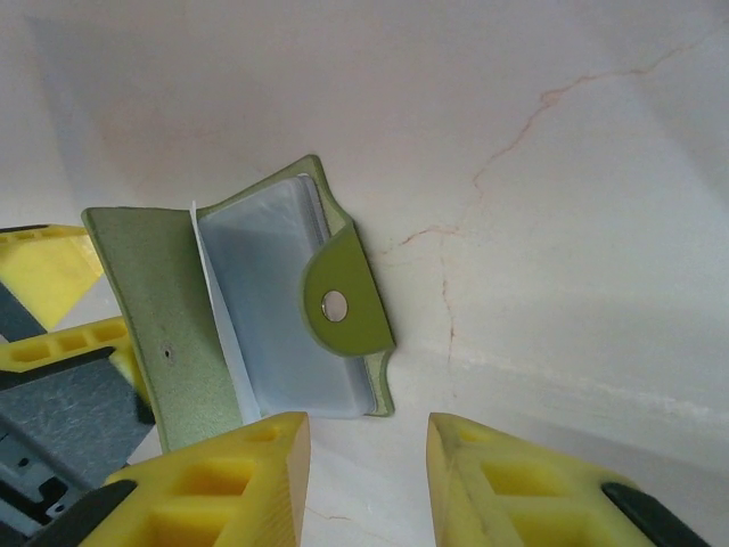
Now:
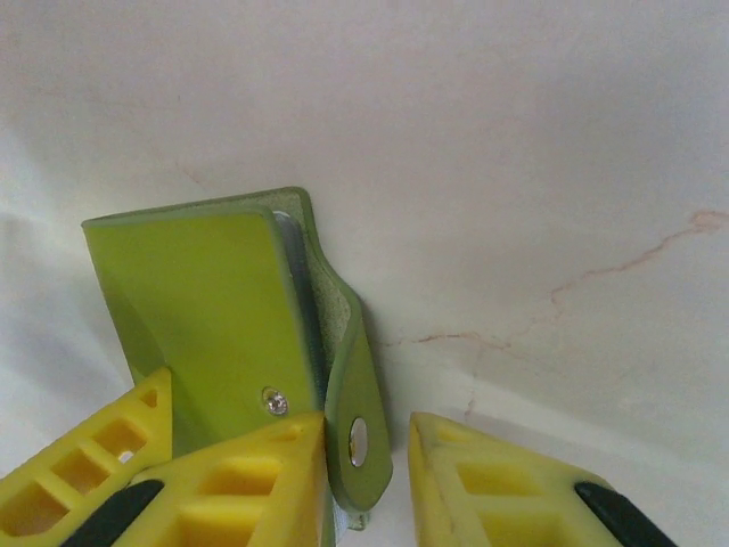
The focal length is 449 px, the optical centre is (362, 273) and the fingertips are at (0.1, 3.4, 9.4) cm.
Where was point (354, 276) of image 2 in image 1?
[352, 206]
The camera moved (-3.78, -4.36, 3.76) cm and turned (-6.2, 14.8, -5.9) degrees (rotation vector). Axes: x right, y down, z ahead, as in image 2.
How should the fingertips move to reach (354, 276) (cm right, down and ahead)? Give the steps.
Match in image 1: (352, 206)
Lens distortion: small
With the camera's turn undone = (352, 206) rotated by (6.2, -14.8, 5.9) degrees = (241, 145)
Shift in y = 145 - 276 = -131 px
Pixels from centre = 145 - 273 = -128 px
Depth = (focal length * move down - pixels from centre * move ahead) / shift = (449 * (-4.36) - (-128) * 3.76) / (-131) = (-1957.64 - (-481.28)) / (-131) = -1476.36 / (-131) = 11.3 cm
Right of the camera = (x - centre x) * depth / focal length = (354 - 362) * 11.3 / 449 = -0.2 cm
Down from the camera = (y - centre y) * depth / focal length = (276 - 273) * 11.3 / 449 = 0.1 cm
From the fingertips = (right, down, depth) - fingertips = (-0.2, 0.1, 11.3) - (0.1, 3.4, 9.4) = (-0.3, -3.3, 1.9) cm
Between the fingers? no
